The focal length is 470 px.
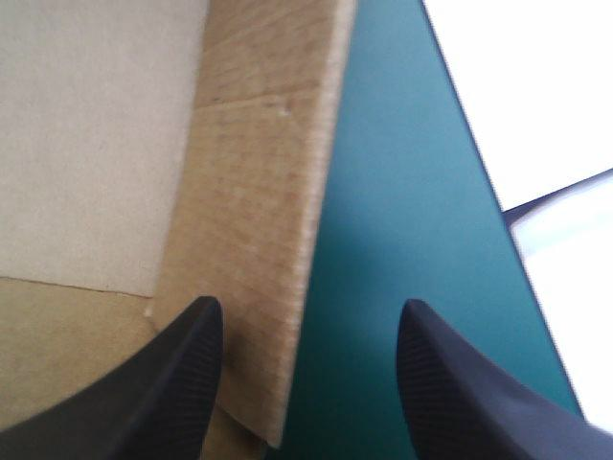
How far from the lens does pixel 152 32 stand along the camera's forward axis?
0.209 m

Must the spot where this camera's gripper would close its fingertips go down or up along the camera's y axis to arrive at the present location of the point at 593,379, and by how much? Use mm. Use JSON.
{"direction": "down", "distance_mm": 54}

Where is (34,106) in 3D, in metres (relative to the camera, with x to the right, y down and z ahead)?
(-0.120, -0.045, 0.212)

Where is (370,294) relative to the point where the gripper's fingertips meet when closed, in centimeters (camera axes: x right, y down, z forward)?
(2.9, 0.8, 9.7)

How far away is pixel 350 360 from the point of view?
22.1 centimetres

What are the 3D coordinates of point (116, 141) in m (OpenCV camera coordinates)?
(-0.084, -0.030, 0.213)

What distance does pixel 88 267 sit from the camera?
0.218 meters

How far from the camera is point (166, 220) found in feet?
0.710

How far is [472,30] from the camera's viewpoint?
229mm

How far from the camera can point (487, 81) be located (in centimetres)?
23.1

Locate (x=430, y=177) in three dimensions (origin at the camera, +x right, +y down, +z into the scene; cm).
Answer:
(5.7, -1.3, 21.4)

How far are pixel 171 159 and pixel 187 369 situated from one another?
0.453 ft

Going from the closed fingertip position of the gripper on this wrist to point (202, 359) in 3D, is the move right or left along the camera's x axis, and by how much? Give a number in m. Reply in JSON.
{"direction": "left", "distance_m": 0.023}

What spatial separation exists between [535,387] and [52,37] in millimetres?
270

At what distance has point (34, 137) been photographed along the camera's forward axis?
0.214m

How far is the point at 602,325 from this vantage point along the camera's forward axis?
23.8cm

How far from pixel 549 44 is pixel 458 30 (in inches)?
1.74

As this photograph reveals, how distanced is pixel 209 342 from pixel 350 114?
0.443 ft

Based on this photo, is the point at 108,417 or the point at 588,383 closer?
the point at 108,417

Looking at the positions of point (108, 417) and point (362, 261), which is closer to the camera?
point (108, 417)

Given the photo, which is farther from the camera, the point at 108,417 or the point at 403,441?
the point at 403,441

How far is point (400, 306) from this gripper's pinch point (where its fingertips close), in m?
0.107

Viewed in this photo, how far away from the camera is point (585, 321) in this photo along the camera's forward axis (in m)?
0.238

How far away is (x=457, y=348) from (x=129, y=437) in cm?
6.1

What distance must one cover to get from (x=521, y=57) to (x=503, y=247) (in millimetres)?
92
